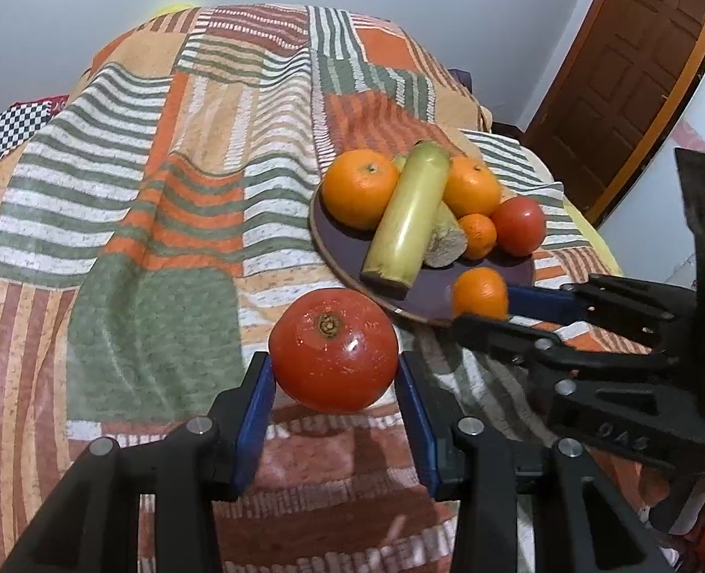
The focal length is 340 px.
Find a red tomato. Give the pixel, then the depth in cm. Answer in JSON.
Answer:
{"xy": [333, 350], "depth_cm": 10.6}

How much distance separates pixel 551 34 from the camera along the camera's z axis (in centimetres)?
136.9

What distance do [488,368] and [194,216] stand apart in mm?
238

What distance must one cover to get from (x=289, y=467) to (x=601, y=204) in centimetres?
145.4

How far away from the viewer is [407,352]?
0.381 feet

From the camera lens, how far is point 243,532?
4.66 inches

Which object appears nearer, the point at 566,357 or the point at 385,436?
the point at 566,357

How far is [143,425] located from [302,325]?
0.109 meters

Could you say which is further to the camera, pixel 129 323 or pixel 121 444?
pixel 129 323

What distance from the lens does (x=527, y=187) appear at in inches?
15.28

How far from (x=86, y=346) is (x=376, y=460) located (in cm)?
16.1

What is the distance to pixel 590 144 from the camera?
1.540 meters

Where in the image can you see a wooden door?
(631, 54)

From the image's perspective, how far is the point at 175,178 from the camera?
0.231 m

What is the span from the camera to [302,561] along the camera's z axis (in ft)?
0.375

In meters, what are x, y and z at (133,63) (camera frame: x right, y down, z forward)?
(-0.267, -0.273, 0.289)

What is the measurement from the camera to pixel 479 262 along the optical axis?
274 millimetres

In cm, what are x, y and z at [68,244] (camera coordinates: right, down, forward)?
(-20.7, -2.8, 18.5)

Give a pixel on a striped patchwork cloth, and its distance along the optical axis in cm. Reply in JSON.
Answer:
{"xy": [158, 226], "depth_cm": 20.6}

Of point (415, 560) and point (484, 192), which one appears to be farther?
point (484, 192)
